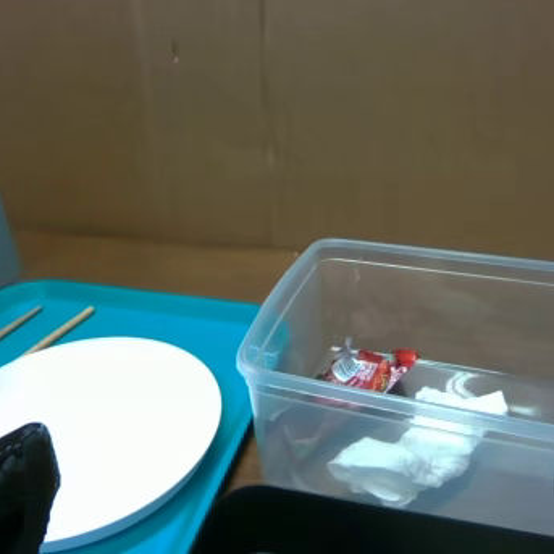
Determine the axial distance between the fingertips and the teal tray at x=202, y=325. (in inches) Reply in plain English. 13.4 in more.
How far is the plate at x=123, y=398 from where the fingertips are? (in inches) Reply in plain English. 12.5 in away.
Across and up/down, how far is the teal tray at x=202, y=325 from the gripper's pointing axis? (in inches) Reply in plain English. The gripper should go 3.7 in left and 7.2 in down.
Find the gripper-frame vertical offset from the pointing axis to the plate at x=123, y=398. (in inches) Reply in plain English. The up/down move of the end effector in its own frame that lines it up with the plate at x=123, y=398 is 6.9 in down.
